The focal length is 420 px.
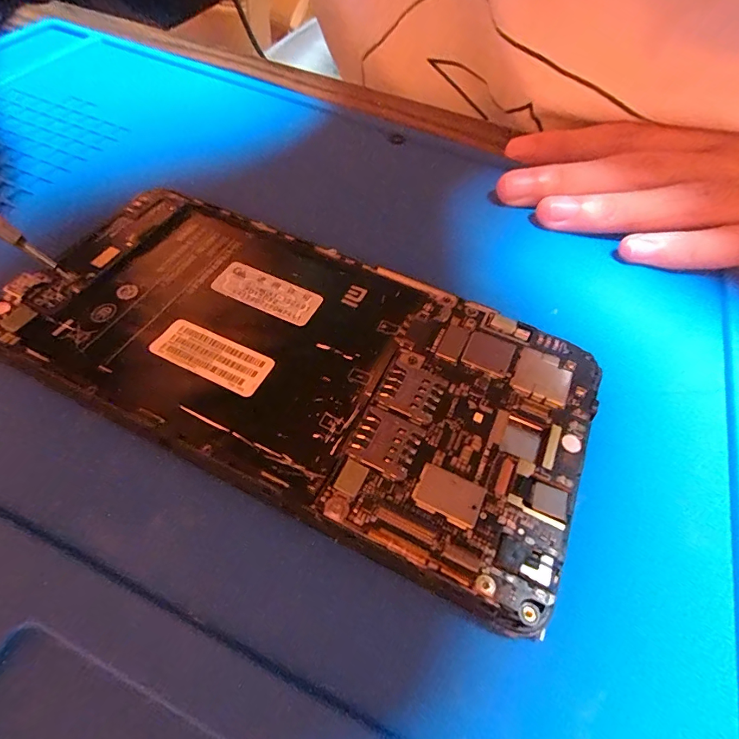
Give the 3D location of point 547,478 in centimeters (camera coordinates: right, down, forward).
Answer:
(3.8, 2.3, 9.0)

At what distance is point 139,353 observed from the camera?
0.103 meters

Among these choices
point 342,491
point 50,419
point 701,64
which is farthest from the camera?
point 701,64

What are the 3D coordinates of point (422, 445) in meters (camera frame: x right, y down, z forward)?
(0.011, 0.017, 0.092)

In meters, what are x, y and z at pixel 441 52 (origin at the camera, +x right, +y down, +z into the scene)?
(0.035, -0.157, 0.220)

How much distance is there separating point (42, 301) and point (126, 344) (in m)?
0.027

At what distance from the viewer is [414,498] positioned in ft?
0.278

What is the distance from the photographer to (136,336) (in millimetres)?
106

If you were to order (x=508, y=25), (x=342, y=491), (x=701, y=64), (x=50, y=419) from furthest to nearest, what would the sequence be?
1. (x=508, y=25)
2. (x=701, y=64)
3. (x=50, y=419)
4. (x=342, y=491)

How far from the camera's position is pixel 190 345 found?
10.6 centimetres

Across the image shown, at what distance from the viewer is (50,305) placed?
4.24 inches

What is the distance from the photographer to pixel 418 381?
0.101m

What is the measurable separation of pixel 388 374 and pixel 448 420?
0.018 metres

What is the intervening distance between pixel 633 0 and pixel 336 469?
184 mm

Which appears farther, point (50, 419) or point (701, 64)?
point (701, 64)

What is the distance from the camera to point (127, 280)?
116mm

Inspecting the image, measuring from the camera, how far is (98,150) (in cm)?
15.6

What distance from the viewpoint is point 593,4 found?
0.515ft

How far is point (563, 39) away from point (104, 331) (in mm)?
190

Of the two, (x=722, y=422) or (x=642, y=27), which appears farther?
(x=642, y=27)

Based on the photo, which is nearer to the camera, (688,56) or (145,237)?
(145,237)
